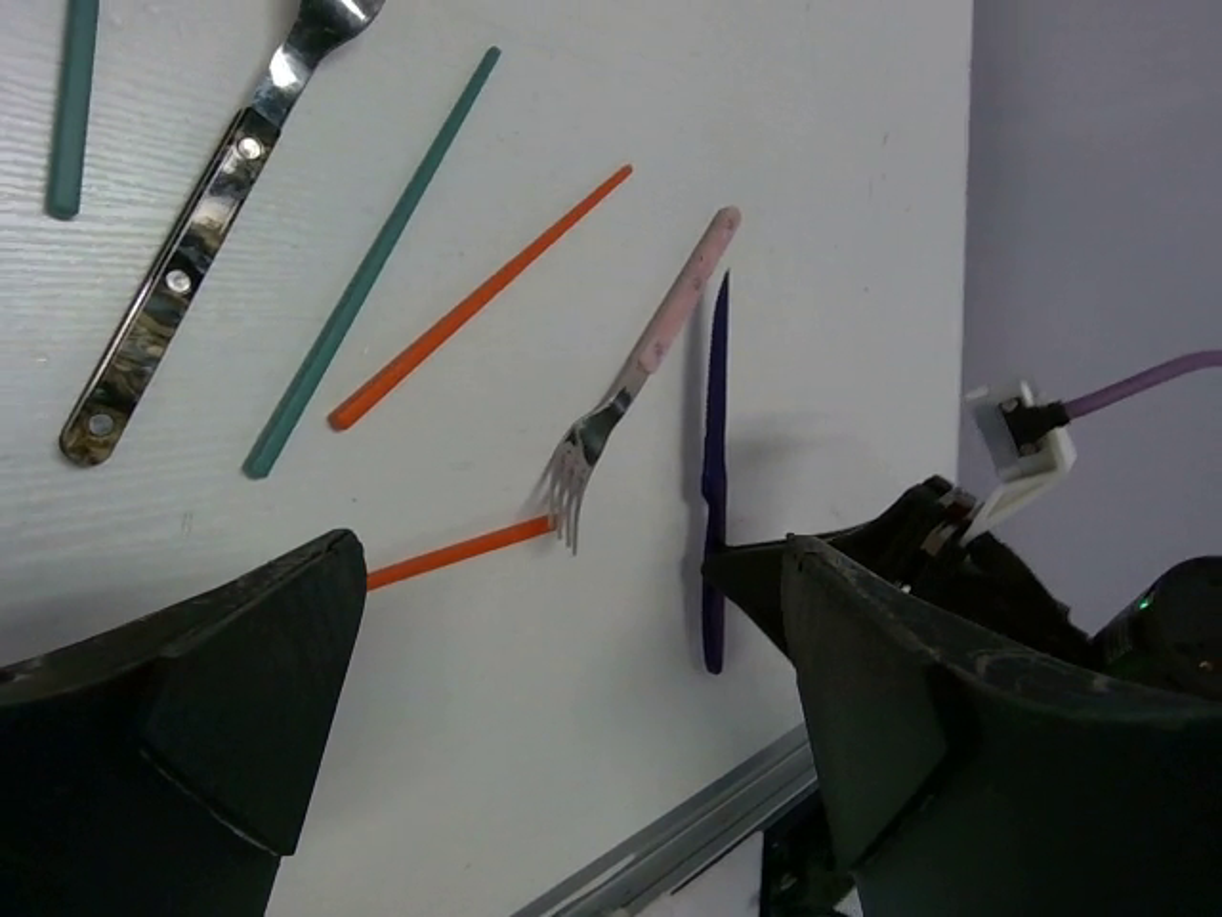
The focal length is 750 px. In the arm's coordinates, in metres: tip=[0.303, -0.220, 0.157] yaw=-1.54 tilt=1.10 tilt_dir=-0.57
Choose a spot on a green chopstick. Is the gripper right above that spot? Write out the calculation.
Green chopstick: at (256, 467)
Spot straight below the gripper: (261, 501)
Offset right in the picture ~ -0.003 m
Offset up in the picture ~ 0.011 m
Picture right, in the arm's axes = (cos(yaw), sin(yaw)) = (cos(-1.54), sin(-1.54)) = (0.031, -1.000)
Picture up, in the arm's axes = (-sin(yaw), cos(yaw)) = (1.000, 0.031)
Move = offset right * picture right + offset up * picture up = -0.003 * (0.031, -1.000) + 0.011 * (1.000, 0.031) = (0.011, 0.003) m
New position = tip + move = (0.303, -0.220) + (0.011, 0.003) = (0.314, -0.217) m
Distance to move = sqrt(0.011**2 + 0.003**2) = 0.011 m
Lined up (within 0.02 m)? 0.011 < 0.02, so yes
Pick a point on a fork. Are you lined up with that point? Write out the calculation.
Fork: at (579, 449)
Spot straight below the gripper: (261, 501)
Offset right in the picture ~ 0.141 m
Offset up in the picture ~ 0.013 m
Picture right, in the arm's axes = (cos(yaw), sin(yaw)) = (cos(-1.54), sin(-1.54)) = (0.031, -1.000)
Picture up, in the arm's axes = (-sin(yaw), cos(yaw)) = (1.000, 0.031)
Move = offset right * picture right + offset up * picture up = 0.141 * (0.031, -1.000) + 0.013 * (1.000, 0.031) = (0.017, -0.141) m
New position = tip + move = (0.303, -0.220) + (0.017, -0.141) = (0.320, -0.361) m
Distance to move = sqrt(0.017**2 + (-0.141)**2) = 0.142 m
Lined up (within 0.02 m)? 0.142 >= 0.02, so no
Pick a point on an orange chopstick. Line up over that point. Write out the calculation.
Orange chopstick: at (396, 371)
Spot straight below the gripper: (261, 501)
Offset right in the picture ~ 0.047 m
Offset up in the picture ~ 0.044 m
Picture right, in the arm's axes = (cos(yaw), sin(yaw)) = (cos(-1.54), sin(-1.54)) = (0.031, -1.000)
Picture up, in the arm's axes = (-sin(yaw), cos(yaw)) = (1.000, 0.031)
Move = offset right * picture right + offset up * picture up = 0.047 * (0.031, -1.000) + 0.044 * (1.000, 0.031) = (0.045, -0.046) m
New position = tip + move = (0.303, -0.220) + (0.045, -0.046) = (0.348, -0.266) m
Distance to move = sqrt(0.045**2 + (-0.046)**2) = 0.064 m
Lined up already (within 0.02 m)? 0.064 >= 0.02, so no
